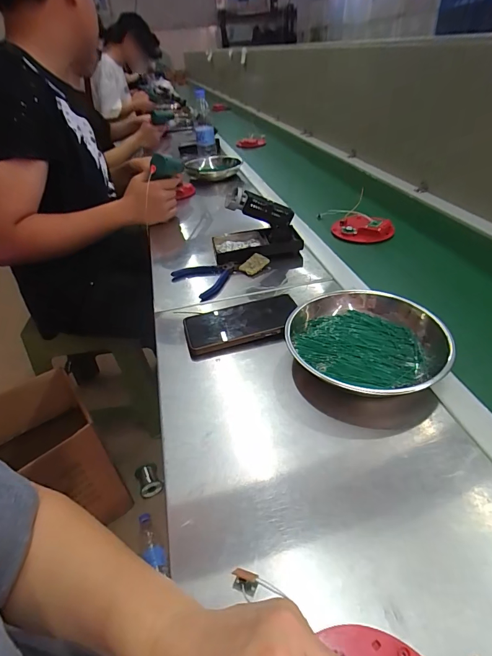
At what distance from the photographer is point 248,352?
0.472 metres

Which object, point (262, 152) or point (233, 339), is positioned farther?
point (262, 152)

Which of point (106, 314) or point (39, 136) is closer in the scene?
point (39, 136)

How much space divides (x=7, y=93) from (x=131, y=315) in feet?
1.717

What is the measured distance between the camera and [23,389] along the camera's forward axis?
104.4 centimetres

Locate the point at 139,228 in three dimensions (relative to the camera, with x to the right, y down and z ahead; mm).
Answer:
(-260, -243, 880)

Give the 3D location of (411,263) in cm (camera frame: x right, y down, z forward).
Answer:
(30.9, -12.0, 67.0)

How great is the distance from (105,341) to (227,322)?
609mm

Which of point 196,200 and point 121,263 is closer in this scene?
point 121,263

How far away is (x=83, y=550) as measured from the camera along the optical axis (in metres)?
0.276

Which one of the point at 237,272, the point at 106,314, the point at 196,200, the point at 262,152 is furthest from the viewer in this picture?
the point at 262,152

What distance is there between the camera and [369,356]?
433mm

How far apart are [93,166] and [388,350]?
0.817 metres

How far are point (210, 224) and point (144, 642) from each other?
3.763 feet

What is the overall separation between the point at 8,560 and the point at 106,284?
0.755 meters

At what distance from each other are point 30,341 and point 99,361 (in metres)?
0.589

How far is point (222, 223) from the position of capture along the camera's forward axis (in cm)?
123.0

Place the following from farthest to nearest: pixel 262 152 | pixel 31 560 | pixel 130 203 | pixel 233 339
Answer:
1. pixel 262 152
2. pixel 130 203
3. pixel 233 339
4. pixel 31 560

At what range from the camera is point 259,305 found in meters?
0.537

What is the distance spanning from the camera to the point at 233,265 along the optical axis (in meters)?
0.653

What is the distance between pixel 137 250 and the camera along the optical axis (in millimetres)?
909

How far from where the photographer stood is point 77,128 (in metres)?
0.842

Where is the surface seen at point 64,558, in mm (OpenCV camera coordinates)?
(-135, 172, 269)
